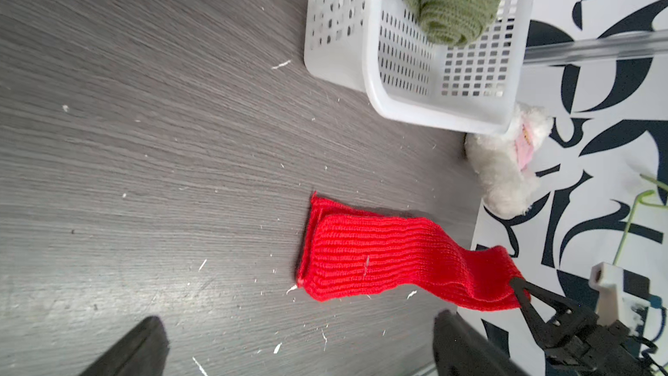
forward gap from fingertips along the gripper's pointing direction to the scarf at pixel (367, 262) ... 0.219 m
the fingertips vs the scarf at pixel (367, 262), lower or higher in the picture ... lower
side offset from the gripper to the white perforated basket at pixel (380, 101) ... 0.056 m right
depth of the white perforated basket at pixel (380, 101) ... 0.185 m
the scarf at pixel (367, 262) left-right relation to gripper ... right
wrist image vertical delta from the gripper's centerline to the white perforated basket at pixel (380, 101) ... 0.042 m up
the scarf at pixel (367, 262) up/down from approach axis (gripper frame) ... 0.176 m down
